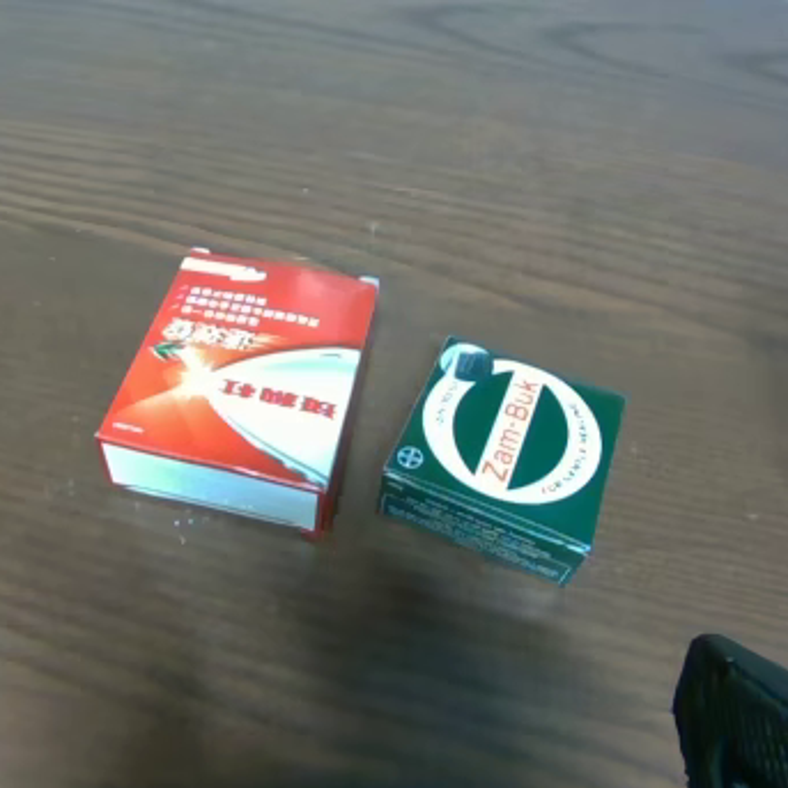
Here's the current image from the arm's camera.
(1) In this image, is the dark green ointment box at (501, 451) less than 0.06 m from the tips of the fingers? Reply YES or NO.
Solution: NO
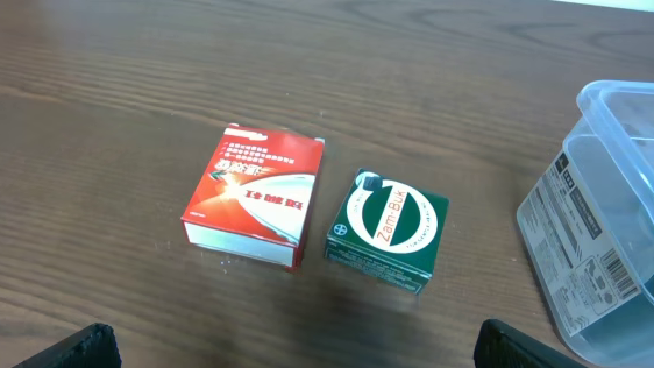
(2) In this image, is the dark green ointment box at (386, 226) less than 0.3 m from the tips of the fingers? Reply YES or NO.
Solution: YES
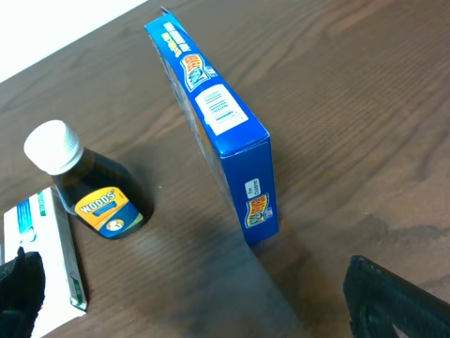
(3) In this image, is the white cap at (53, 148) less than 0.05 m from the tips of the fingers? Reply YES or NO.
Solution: NO
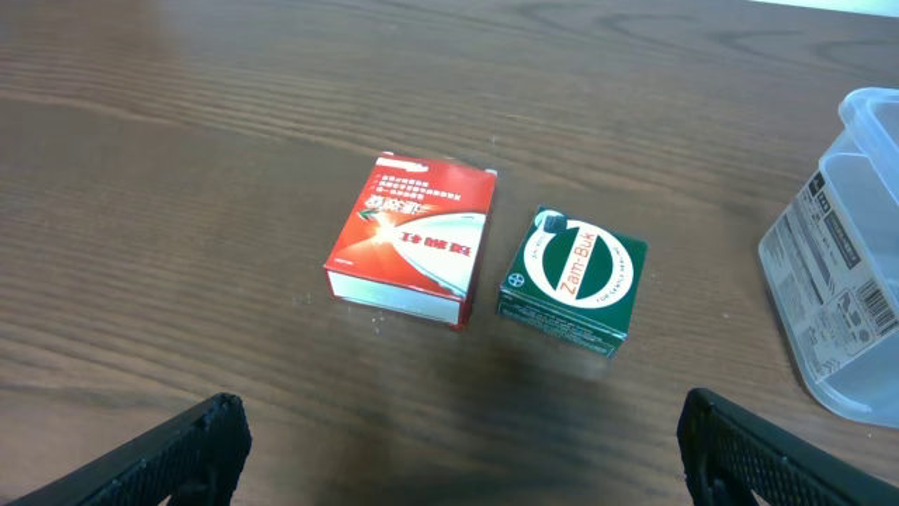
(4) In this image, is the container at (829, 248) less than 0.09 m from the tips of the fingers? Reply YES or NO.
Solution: NO
